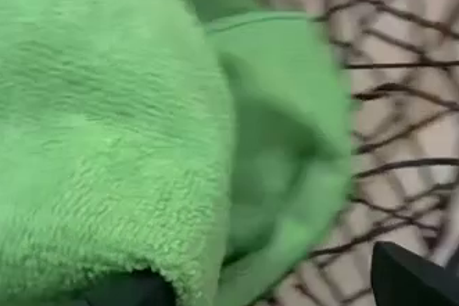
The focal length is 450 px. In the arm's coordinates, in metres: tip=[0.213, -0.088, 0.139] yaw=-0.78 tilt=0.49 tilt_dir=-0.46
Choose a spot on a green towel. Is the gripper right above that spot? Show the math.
Green towel: pixel (75, 121)
Where the gripper would land: (132, 170)
Error right in the picture ≈ -0.044 m
Error up in the picture ≈ 0.034 m
Picture right, in the arm's axes = (cos(yaw), sin(yaw)) = (cos(-0.78), sin(-0.78)) = (0.711, -0.703)
Picture up, in the arm's axes = (-sin(yaw), cos(yaw)) = (0.703, 0.711)
Move = error right × picture right + error up × picture up = -0.044 × (0.711, -0.703) + 0.034 × (0.703, 0.711) = (-0.007, 0.055) m
Goal = tip + move = (0.213, -0.088) + (-0.007, 0.055) = (0.206, -0.033) m
Distance to move = √((-0.007)² + 0.055²) = 0.055 m
Lined up (within 0.02 m)? 0.055 ≥ 0.02, so no
